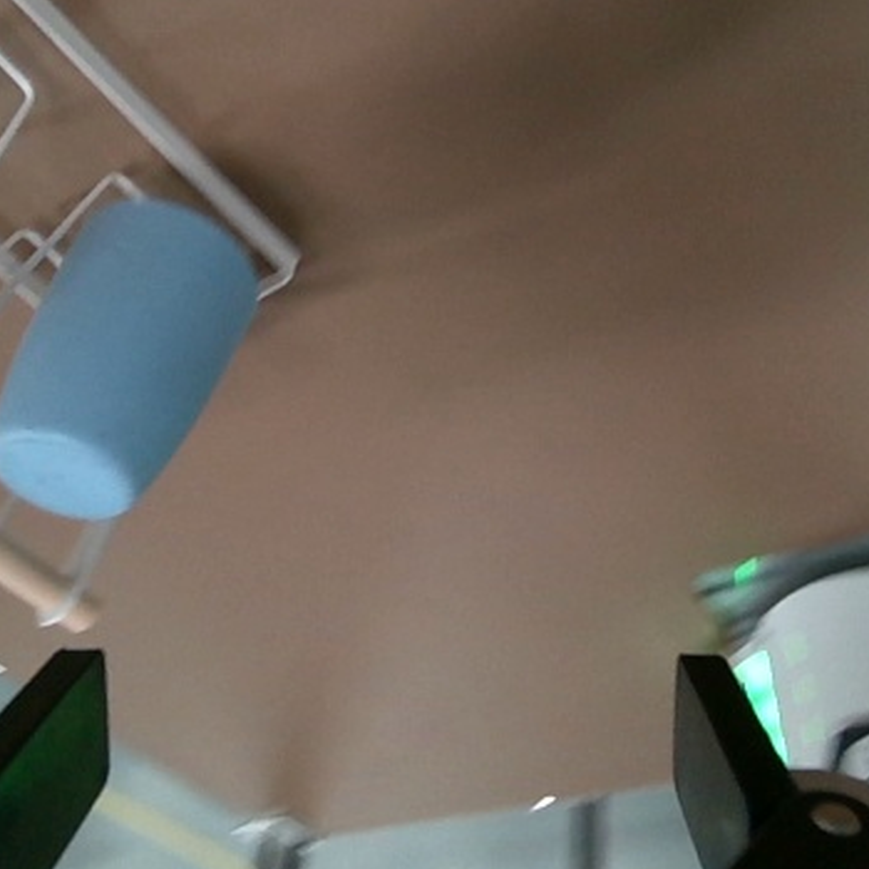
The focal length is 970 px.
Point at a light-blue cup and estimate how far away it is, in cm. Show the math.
Pixel: (142, 319)
Endpoints: (38, 504), (200, 214)
Apparent size = √((200 − 38)² + (504 − 214)²) = 332 px
Actual size ≈ 12.0 cm
Distance from the camera = focal length × actual size / apparent size = 970 × 12.0 / 332 = 35.1 cm
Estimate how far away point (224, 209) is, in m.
0.44
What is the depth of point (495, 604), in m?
0.64
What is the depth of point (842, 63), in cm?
36.4
